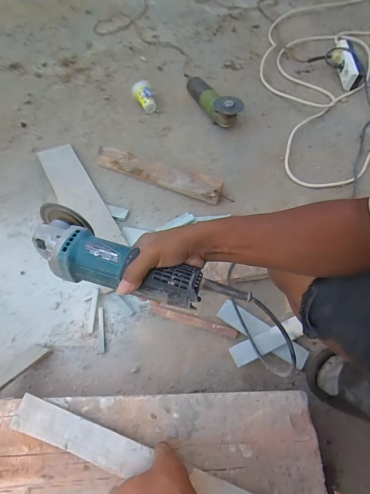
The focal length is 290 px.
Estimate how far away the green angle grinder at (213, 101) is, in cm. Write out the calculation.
Edges: (186, 82), (242, 111)
Actual size ≈ 20.0 cm
Size in pixels = √((242 − 186)² + (111 − 82)²) = 63 px
Depth = focal length × actual size ÷ size in pixels = 290 × 20.0 ÷ 63 = 92.1 cm
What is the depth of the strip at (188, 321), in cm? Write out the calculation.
Edges: (149, 306), (238, 335)
Actual size ≈ 20.6 cm
Size in pixels = √((238 − 149)² + (335 − 306)²) = 94 px
Depth = focal length × actual size ÷ size in pixels = 290 × 20.6 ÷ 94 = 63.6 cm
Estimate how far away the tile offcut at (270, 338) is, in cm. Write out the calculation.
Edges: (232, 359), (301, 325)
Actual size ≈ 15.9 cm
Size in pixels = √((301 − 232)² + (359 − 325)²) = 77 px
Depth = focal length × actual size ÷ size in pixels = 290 × 15.9 ÷ 77 = 59.9 cm
